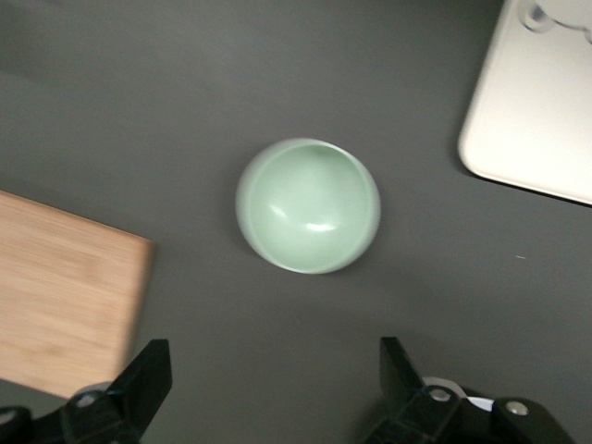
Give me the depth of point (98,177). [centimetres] 41.7
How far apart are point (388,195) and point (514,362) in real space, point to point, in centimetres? 26.2
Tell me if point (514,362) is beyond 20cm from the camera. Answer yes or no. Yes
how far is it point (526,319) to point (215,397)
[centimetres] 40.0
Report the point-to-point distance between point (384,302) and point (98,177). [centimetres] 36.9
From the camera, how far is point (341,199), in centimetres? 38.8
